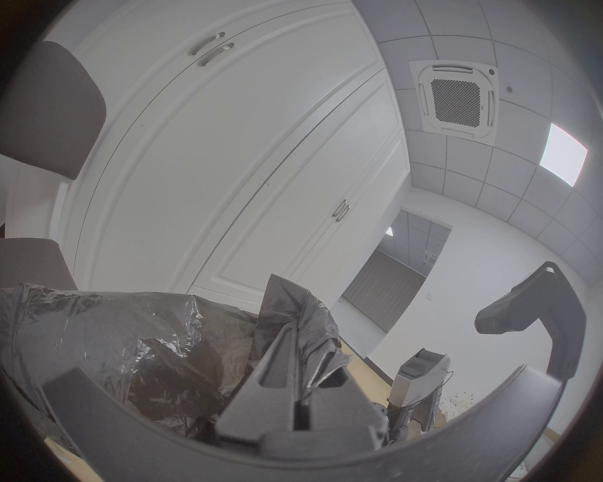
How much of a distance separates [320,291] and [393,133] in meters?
1.09

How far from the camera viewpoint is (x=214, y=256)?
51.4 cm

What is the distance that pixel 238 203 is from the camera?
1.597 feet

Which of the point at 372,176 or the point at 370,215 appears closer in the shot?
the point at 372,176

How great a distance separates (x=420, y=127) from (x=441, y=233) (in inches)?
96.81

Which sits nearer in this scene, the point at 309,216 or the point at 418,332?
the point at 309,216

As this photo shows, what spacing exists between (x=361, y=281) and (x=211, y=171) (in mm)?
6886

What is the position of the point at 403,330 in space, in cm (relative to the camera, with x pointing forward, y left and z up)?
(177.8, -138.2, -120.0)

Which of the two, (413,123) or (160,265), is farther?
(413,123)

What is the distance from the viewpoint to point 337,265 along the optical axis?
1013 mm

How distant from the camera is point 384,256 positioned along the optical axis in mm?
6328

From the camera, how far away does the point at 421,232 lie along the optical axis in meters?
3.44

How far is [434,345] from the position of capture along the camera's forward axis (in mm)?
1446

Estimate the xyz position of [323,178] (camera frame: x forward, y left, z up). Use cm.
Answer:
(63.8, -9.3, 25.6)

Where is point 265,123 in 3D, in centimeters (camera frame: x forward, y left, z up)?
(41.4, 10.6, 35.3)

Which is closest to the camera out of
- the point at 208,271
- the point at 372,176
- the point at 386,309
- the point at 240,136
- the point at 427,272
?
the point at 240,136

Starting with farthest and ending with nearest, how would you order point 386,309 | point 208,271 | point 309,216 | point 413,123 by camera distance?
point 386,309 → point 413,123 → point 309,216 → point 208,271

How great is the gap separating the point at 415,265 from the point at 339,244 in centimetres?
566.0

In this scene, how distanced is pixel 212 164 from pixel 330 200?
1.644 feet

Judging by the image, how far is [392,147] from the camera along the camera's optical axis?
82.1cm

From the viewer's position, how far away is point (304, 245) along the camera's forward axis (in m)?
0.75

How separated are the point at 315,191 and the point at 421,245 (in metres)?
4.62

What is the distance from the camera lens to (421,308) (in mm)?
1768
